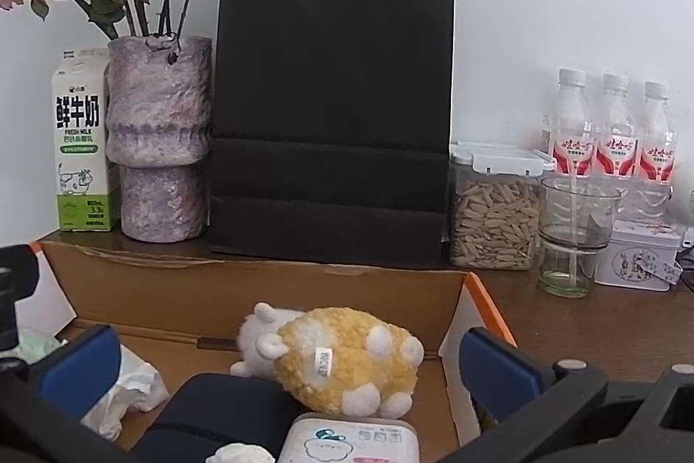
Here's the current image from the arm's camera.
<question>Someone named the side of the white tissue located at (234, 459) that the yellow plush toy is on and got it right. Which side did they name, right or left?</question>
<answer>Right</answer>
<question>Suppose the image is mirrored top-to-bottom; is the yellow plush toy then positioned higher in it than the white tissue?</question>
<answer>No</answer>
<question>When the white tissue and the yellow plush toy are slid together sideways, which edge of the white tissue makes contact, right or left?</question>
<answer>Right</answer>
